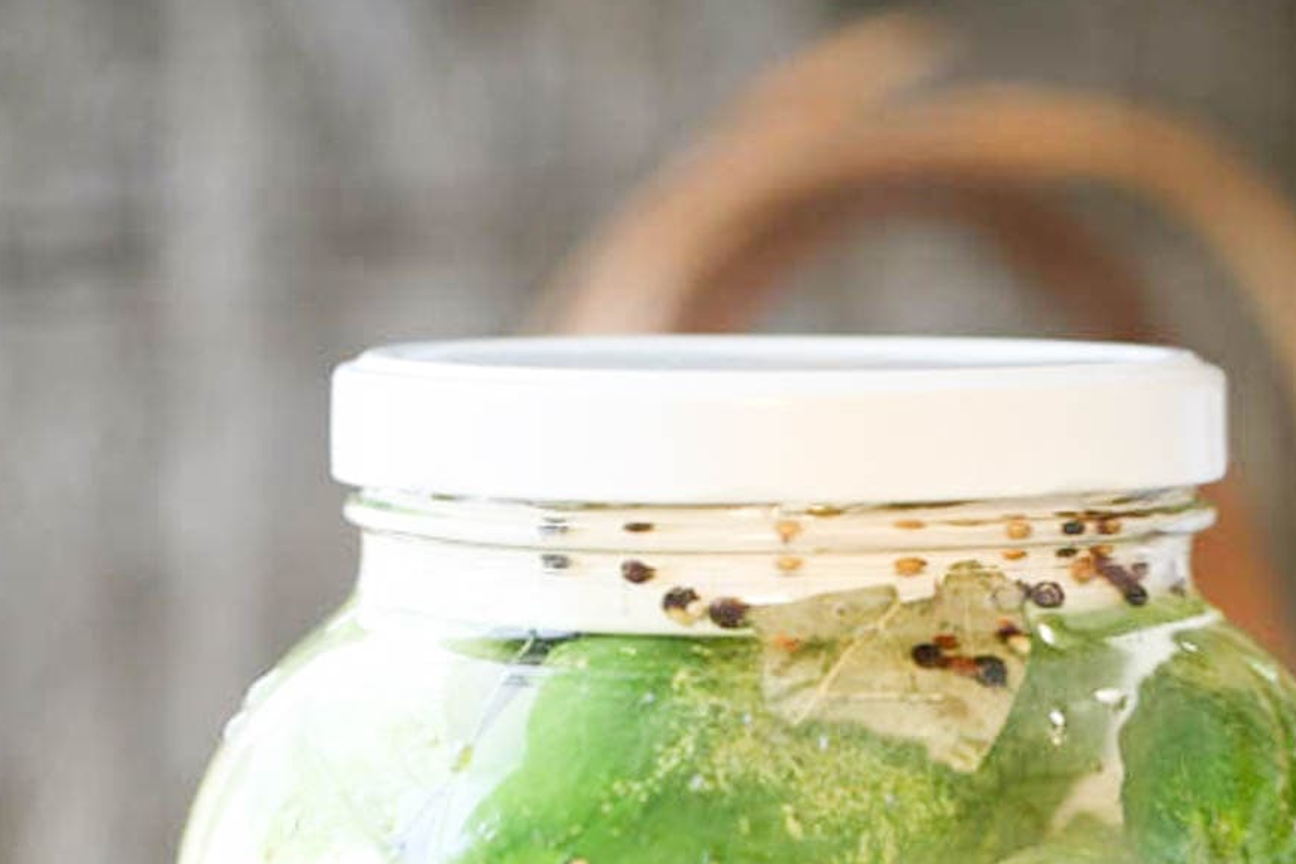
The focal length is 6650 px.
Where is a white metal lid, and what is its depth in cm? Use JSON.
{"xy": [775, 416], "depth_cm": 79.4}
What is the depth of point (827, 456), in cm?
79.5
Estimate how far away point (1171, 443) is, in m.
0.820
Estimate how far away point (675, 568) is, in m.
0.807
